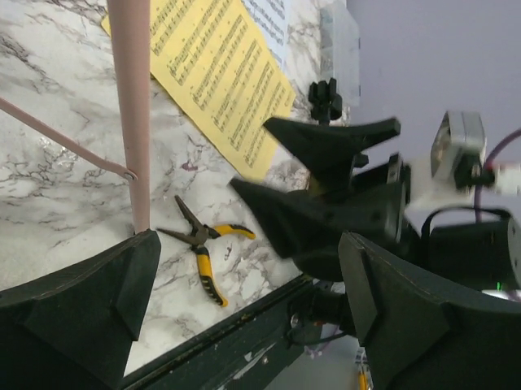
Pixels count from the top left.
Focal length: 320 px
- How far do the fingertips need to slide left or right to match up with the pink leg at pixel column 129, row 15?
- Around 3.7 centimeters left.
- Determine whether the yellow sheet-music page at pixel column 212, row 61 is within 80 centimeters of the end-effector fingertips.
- yes
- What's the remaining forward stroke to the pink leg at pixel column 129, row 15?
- About 3.1 centimeters along the axis.
